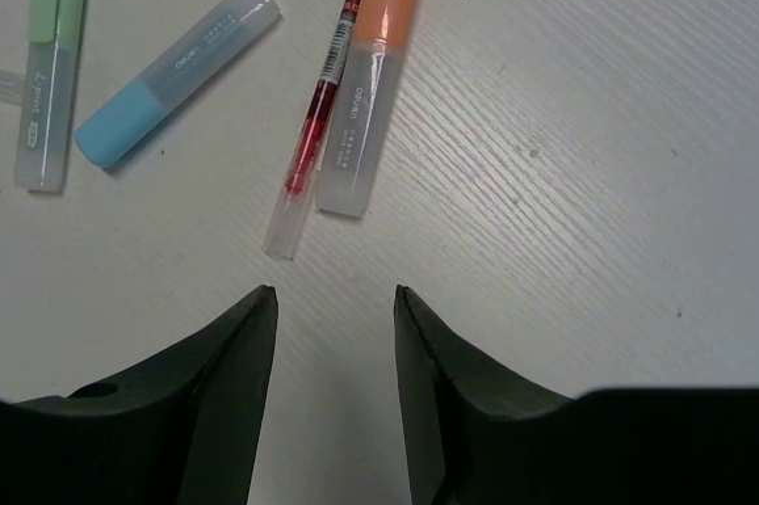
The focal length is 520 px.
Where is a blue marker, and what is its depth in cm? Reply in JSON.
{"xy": [121, 123], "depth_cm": 24.4}
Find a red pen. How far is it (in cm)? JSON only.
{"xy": [296, 194], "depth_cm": 24.0}
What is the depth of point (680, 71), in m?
0.218
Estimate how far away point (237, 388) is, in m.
0.101
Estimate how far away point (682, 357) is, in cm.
21.3
